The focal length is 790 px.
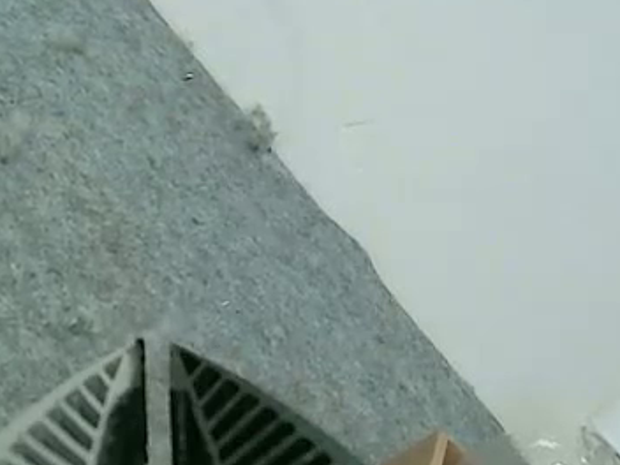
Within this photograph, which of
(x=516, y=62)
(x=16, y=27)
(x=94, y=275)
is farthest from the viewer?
(x=516, y=62)

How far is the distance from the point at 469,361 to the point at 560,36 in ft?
0.649

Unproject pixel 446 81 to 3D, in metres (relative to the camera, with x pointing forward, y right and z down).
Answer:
(0.473, 0.078, -0.087)

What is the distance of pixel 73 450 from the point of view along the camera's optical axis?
0.100 metres

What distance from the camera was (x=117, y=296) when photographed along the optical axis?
0.884ft

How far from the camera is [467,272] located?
0.492 metres

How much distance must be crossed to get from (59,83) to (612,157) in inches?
11.26

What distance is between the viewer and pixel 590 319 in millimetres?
462

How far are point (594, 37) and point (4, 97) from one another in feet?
0.977

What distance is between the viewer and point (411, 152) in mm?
493

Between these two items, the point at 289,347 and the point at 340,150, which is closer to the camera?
the point at 289,347

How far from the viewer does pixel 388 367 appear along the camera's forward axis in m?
0.414

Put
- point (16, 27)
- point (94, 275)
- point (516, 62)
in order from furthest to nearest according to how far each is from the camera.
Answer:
point (516, 62) → point (16, 27) → point (94, 275)

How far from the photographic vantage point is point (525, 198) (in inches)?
18.33

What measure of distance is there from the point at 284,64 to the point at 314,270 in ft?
0.540

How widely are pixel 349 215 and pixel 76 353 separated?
0.974 ft

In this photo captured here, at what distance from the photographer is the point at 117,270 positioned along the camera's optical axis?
0.911ft

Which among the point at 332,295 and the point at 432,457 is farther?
the point at 332,295

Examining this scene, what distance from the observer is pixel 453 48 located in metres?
0.468

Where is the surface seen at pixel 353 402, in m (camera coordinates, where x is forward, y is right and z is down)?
(0.373, 0.020, 0.080)

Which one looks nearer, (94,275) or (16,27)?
(94,275)

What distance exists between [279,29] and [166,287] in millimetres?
273

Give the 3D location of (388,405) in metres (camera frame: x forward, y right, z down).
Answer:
(0.394, 0.039, 0.086)
